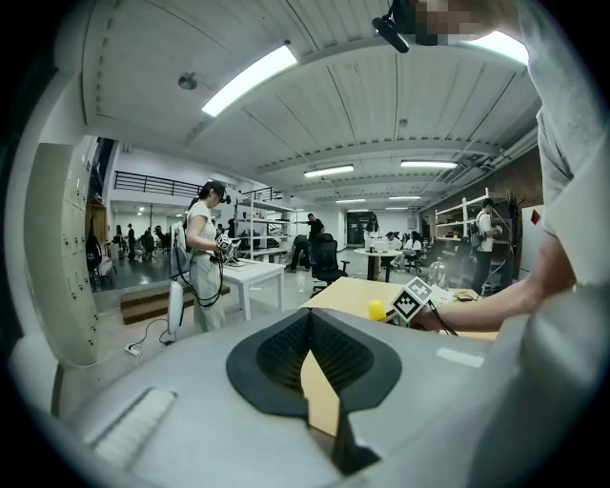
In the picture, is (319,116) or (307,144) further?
(307,144)

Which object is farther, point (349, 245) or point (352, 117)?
point (349, 245)

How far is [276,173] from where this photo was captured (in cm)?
385.5

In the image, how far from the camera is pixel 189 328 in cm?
121.9

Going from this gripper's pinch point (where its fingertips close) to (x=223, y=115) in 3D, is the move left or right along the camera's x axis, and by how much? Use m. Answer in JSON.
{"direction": "left", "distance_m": 1.088}

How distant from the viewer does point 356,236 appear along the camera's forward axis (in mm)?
5107

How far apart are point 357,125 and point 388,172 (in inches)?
85.02

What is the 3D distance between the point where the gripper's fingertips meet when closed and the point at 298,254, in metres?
3.933

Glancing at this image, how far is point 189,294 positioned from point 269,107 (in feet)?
9.758

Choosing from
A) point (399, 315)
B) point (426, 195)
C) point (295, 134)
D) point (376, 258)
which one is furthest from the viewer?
point (426, 195)

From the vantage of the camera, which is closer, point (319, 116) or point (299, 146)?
point (319, 116)

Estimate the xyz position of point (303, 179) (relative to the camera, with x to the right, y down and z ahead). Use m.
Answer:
(-0.081, -1.843, 4.318)

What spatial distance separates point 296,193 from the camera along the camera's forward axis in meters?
4.930

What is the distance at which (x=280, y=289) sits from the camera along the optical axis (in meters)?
1.481

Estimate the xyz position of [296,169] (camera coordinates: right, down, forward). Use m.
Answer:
(-0.244, -1.825, 3.566)

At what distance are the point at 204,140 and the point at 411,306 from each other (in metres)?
3.357

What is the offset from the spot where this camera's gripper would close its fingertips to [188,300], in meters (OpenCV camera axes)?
(-1.703, 0.850, 1.511)

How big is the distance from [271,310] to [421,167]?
4570 mm

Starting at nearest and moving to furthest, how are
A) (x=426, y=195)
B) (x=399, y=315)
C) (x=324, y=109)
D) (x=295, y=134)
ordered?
(x=399, y=315) < (x=324, y=109) < (x=295, y=134) < (x=426, y=195)

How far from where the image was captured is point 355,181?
4.141m

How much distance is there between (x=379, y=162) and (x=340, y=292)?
338.5cm

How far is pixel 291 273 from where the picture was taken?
3.787 metres

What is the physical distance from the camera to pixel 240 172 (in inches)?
125.20

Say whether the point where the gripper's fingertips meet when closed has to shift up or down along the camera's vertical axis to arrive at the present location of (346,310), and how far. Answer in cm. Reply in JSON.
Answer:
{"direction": "down", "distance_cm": 29.7}

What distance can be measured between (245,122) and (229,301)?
281.8 centimetres

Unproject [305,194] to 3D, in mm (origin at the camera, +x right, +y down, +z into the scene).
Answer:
(-23, -1556, 5018)

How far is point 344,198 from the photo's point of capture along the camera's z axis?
500.7 cm
